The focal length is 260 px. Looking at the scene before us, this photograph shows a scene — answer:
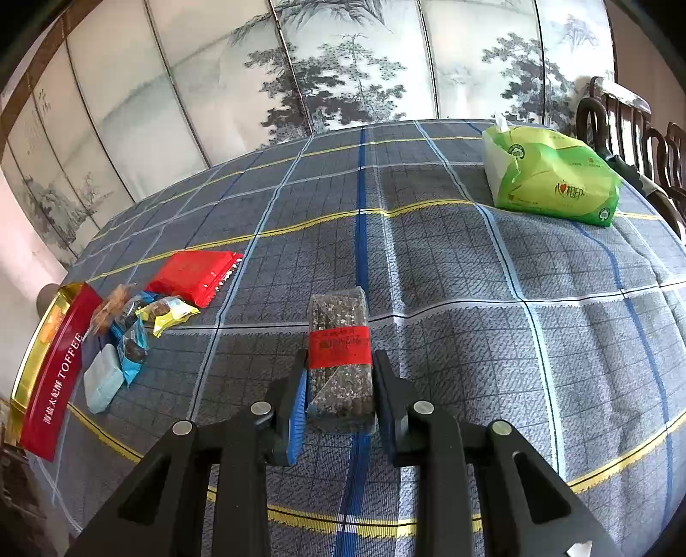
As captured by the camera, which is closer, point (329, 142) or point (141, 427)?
point (141, 427)

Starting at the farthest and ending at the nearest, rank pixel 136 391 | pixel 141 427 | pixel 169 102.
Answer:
1. pixel 169 102
2. pixel 136 391
3. pixel 141 427

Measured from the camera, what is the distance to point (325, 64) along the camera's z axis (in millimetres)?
648

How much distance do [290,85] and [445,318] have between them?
952 millimetres

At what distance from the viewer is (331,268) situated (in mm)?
186

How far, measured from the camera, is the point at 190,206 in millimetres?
368

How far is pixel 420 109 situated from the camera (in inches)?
31.12

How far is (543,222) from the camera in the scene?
0.165m

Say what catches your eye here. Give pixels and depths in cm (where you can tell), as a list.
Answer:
- green tissue pack (553, 176): 14.8 cm
- red packet (193, 274): 20.5 cm
- yellow packet (169, 313): 16.9 cm
- red band (340, 343)
- pale block (103, 377)

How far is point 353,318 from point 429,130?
0.415m

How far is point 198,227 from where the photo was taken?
299 millimetres

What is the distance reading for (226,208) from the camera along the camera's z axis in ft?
1.032

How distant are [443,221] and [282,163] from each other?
0.303 m

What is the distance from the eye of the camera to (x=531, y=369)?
0.104 m

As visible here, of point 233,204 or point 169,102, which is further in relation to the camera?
point 169,102

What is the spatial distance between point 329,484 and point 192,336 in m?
0.144

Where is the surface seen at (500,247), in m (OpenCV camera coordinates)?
(0.111, -0.030, 0.159)

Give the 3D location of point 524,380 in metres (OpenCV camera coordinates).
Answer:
(0.090, 0.044, 0.102)
